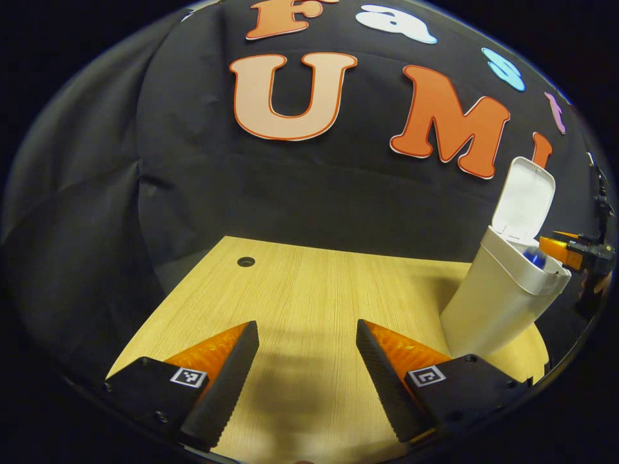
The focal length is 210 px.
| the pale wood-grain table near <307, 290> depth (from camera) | 21.5in |
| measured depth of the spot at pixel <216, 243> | 29.0in |
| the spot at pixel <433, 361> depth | 2.9in |
